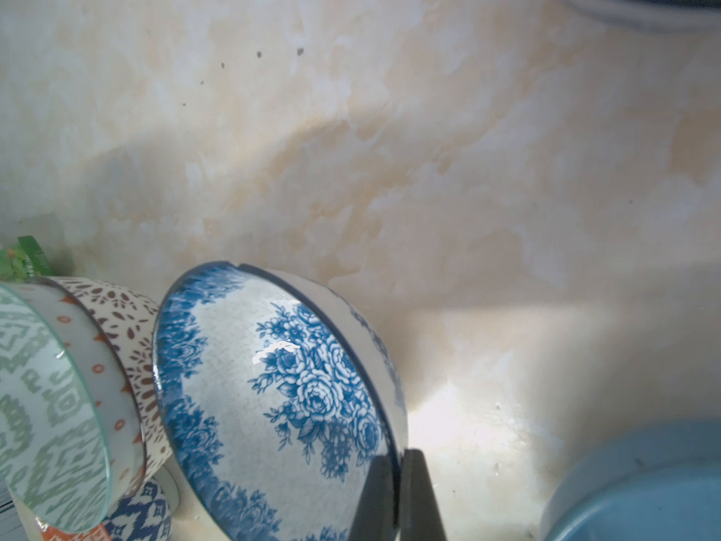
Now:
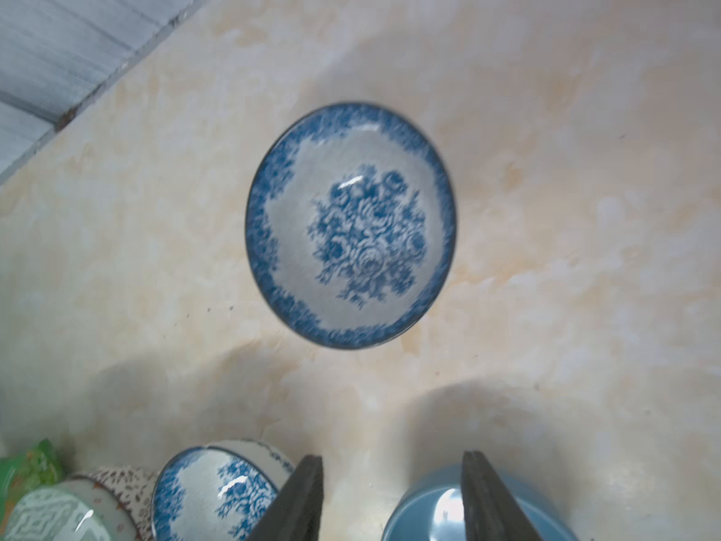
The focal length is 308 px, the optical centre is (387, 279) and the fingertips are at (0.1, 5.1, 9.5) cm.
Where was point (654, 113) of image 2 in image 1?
out of view
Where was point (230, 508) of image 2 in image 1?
[270, 382]
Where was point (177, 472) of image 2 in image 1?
[193, 306]
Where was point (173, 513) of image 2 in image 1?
[187, 368]
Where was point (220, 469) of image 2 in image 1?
[261, 325]
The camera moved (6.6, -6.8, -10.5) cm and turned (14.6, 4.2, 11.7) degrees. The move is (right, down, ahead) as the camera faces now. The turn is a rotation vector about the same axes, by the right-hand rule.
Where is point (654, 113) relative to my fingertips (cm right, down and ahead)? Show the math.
In image 1: out of view, so can't triangulate
Depth by eye: about 16.4 cm
Right of the camera: about 14.2 cm
Down from the camera: about -8.3 cm
Offset = (right, down, depth) - fingertips = (14.2, -8.3, 16.4) - (0.1, 5.1, 9.5) = (14.1, -13.4, 6.9) cm
Would the fingertips close on that exact spot? no
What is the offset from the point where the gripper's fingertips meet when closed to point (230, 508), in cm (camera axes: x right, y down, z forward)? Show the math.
In image 1: (270, 382)
Lens distortion: small
Corrected for the turn = (270, 382) rotated by (-14.6, -4.2, -11.7) degrees = (261, 514)
Shift in x = 261 - 230 = 31 px
Pixels from centre = 261 - 387 = -126 px
Depth = (focal length * move right - pixels from centre * move ahead) / shift = (308 * 6.6 - (-126) * (-10.5)) / 31 = (2032.8 - 1323) / 31 = 709.8 / 31 = 22.9 cm
Right of the camera: about -11.7 cm
Down from the camera: about 15.9 cm
Offset = (right, down, depth) - fingertips = (-11.7, 15.9, 22.9) - (0.1, 5.1, 9.5) = (-11.8, 10.8, 13.4) cm
Would the fingertips close on that exact spot? no
